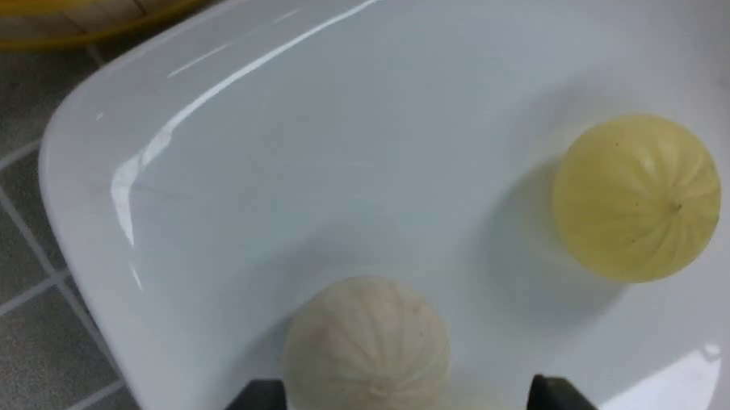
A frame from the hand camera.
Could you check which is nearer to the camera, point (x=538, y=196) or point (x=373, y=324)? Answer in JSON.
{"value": "point (x=373, y=324)"}
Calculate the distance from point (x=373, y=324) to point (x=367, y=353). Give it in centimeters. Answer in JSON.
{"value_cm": 1.1}
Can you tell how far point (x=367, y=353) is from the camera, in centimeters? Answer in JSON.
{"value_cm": 21.4}
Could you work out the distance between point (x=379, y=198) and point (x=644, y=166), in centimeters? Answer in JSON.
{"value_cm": 8.5}
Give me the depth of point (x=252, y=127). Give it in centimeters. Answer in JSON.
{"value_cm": 24.0}
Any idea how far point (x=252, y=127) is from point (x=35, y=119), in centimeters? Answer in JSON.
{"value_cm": 6.8}
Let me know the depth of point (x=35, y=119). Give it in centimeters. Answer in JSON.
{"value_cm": 23.7}
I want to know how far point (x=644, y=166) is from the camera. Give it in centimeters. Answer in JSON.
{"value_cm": 22.1}
